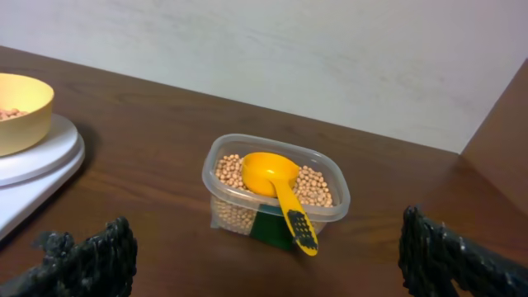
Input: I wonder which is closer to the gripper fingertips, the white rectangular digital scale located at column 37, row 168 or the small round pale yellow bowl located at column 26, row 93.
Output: Between the small round pale yellow bowl located at column 26, row 93 and the white rectangular digital scale located at column 37, row 168, the end-of-arm tool is nearest to the white rectangular digital scale.
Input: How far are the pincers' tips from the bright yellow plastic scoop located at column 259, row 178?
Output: Right now, the bright yellow plastic scoop located at column 259, row 178 is 7.4 inches from the gripper tips.
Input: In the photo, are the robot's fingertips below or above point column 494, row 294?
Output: The robot's fingertips appear above point column 494, row 294 in the photo.
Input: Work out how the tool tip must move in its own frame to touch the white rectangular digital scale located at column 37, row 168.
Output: The hand-frame displacement from the fingertips to the white rectangular digital scale located at column 37, row 168 is 8.8 inches left, 2.3 inches down and 6.2 inches forward.
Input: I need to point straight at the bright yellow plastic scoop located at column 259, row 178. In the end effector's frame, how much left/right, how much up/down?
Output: The sideways and vertical offset from the gripper's axis to the bright yellow plastic scoop located at column 259, row 178 is 0.1 inches left and 3.0 inches down.
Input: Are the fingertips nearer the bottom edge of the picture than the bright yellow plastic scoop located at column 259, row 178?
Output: Yes.
